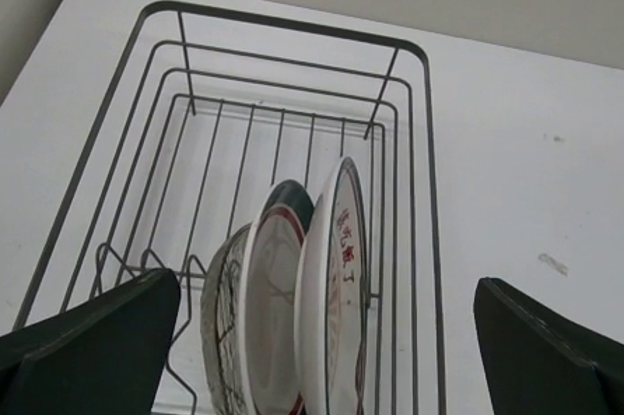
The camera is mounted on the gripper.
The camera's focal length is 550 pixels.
TCP approach distance the dish rack @ (290, 23):
360 millimeters.
the dish rack @ (290, 23) lateral displacement from the jaws:
Left: 46 millimeters.
